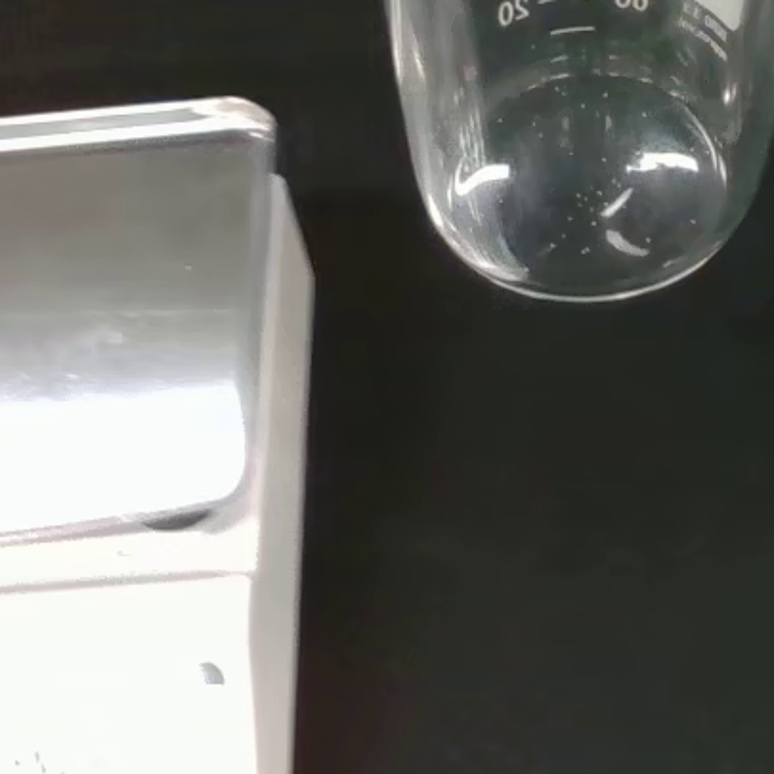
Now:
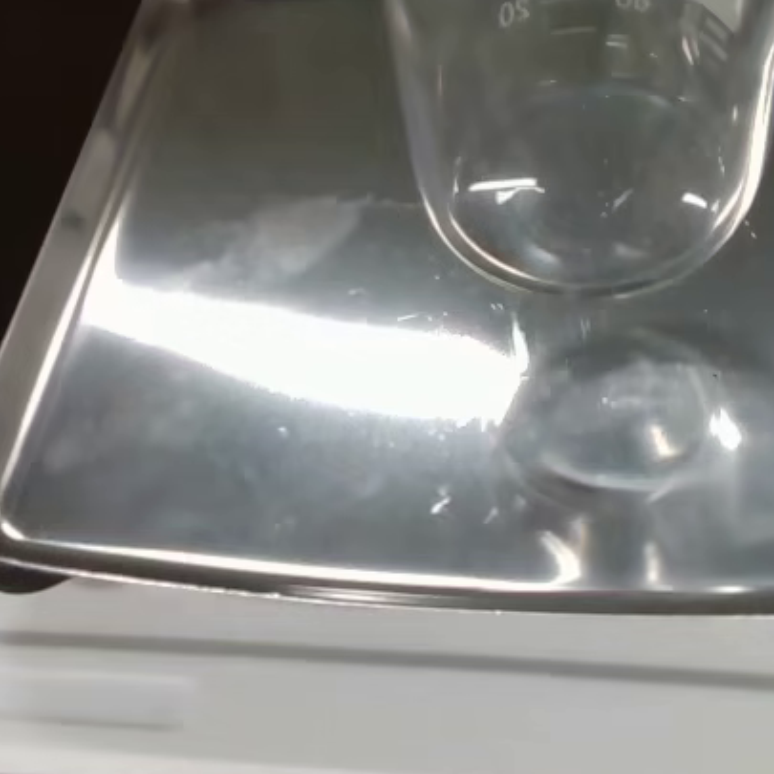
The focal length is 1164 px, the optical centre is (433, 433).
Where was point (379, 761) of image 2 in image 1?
out of view
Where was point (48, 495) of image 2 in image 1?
out of view
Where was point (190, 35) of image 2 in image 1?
out of view
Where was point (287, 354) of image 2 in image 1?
out of view
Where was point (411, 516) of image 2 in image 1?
out of view
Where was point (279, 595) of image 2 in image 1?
out of view
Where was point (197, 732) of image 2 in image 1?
out of view
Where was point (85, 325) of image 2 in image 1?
out of view
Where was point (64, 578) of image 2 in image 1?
out of view
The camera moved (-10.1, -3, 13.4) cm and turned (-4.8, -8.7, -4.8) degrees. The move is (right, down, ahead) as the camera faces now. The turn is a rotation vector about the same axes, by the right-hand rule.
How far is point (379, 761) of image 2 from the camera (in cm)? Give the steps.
Match in image 1: out of view, so can't triangulate
Depth ≈ 17.2 cm
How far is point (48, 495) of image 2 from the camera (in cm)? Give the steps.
Match in image 1: out of view, so can't triangulate
Depth ≈ 19.8 cm
